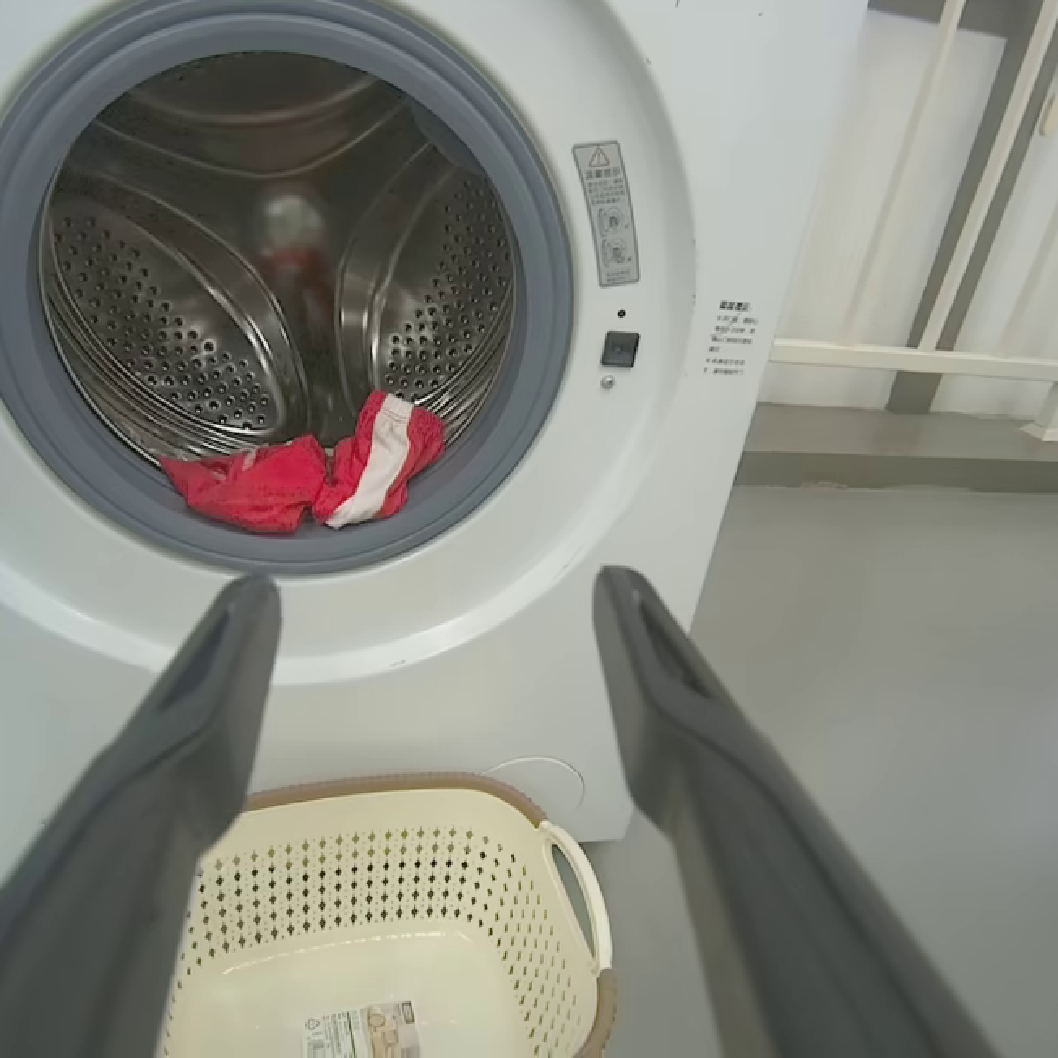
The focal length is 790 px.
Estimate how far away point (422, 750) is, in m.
0.596
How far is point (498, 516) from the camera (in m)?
0.532
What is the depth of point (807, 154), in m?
0.435
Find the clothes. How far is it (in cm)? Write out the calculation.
Pixel: (307, 474)
Edge pixels: (186, 502), (326, 479)
Apparent span = √((326 − 186)² + (502 − 479)²) = 142 px
True span ≈ 9.2 cm
Distance from the camera = focal length × true span ÷ apparent span = 790 × 9.2 ÷ 142 = 51.2 cm
